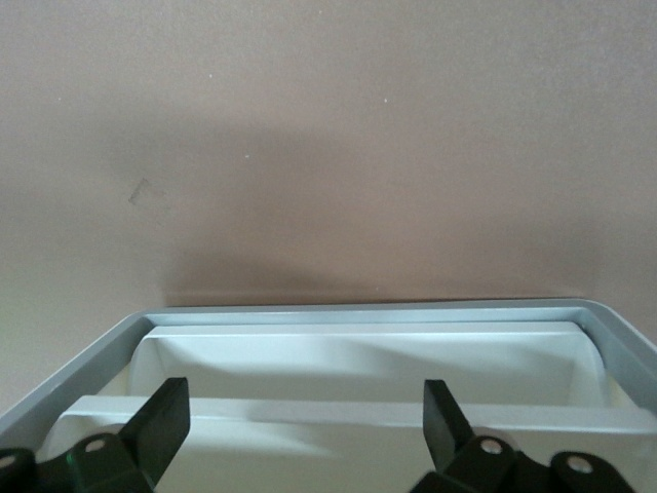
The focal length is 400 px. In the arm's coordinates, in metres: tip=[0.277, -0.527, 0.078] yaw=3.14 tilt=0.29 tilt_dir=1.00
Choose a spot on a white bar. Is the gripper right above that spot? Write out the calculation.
White bar: at (339, 412)
Spot straight below the gripper: (333, 316)
Gap right in the image ≈ 0.013 m
Gap up in the image ≈ -0.005 m
Image right, in the arm's axes = (cos(yaw), sin(yaw)) = (cos(3.14), sin(3.14)) = (-1.000, 0.002)
Image up, in the arm's axes = (-sin(yaw), cos(yaw)) = (-0.002, -1.000)
Move = gap right * image right + gap up * image up = 0.013 * (-1.000, 0.002) + (-0.005) * (-0.002, -1.000) = (-0.013, 0.005) m
New position = tip + move = (0.277, -0.527) + (-0.013, 0.005) = (0.264, -0.522) m
Length of the move = sqrt((-0.013)^2 + 0.005^2) = 0.014 m
Lined up (within 0.02 m)? 0.014 < 0.02, so yes
